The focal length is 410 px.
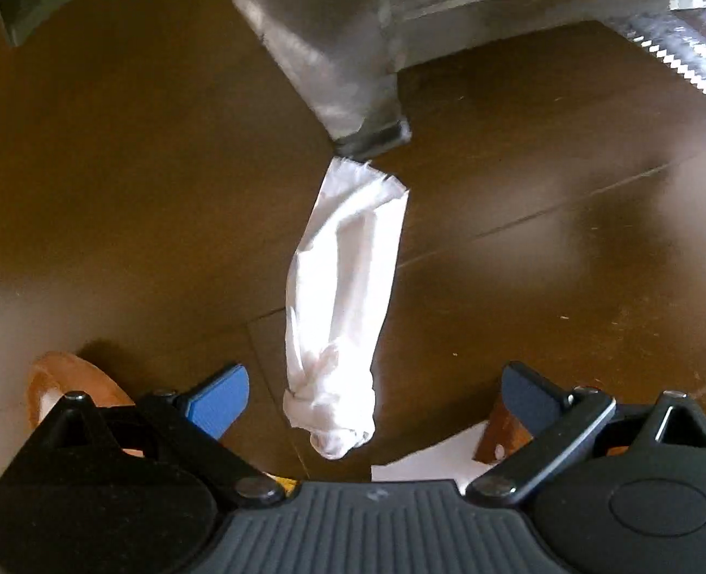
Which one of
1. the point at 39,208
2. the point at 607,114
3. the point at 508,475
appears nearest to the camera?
the point at 508,475

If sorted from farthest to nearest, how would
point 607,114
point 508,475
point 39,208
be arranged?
point 39,208 → point 607,114 → point 508,475

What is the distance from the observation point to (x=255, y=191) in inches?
8.72

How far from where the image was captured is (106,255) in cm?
23.9

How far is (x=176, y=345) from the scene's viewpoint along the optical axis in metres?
0.236

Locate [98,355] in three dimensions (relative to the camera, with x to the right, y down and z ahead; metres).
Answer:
(-0.182, 0.050, 0.247)

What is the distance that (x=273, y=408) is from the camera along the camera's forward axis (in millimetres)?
230

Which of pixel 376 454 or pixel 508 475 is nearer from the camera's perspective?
pixel 508 475

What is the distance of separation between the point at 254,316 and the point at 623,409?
0.191m

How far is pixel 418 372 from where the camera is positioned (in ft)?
0.709

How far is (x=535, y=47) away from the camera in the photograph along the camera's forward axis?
19.1 cm

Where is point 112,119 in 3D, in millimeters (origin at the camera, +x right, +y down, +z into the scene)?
(-171, -114, 232)

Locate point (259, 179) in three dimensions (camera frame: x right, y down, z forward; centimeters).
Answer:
(-5.3, -6.0, 22.1)

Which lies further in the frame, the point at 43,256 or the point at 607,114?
the point at 43,256

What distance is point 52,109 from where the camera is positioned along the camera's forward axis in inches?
9.41

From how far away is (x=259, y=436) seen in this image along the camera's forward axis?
23.3cm

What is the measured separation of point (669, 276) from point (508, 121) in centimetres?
13.5

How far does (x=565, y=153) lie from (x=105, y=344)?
1.037 feet

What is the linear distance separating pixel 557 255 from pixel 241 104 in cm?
20.0

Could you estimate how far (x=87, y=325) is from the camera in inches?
9.66

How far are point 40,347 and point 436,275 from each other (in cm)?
30.7

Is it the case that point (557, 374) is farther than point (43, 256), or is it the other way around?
point (43, 256)

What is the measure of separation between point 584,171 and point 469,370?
0.129m
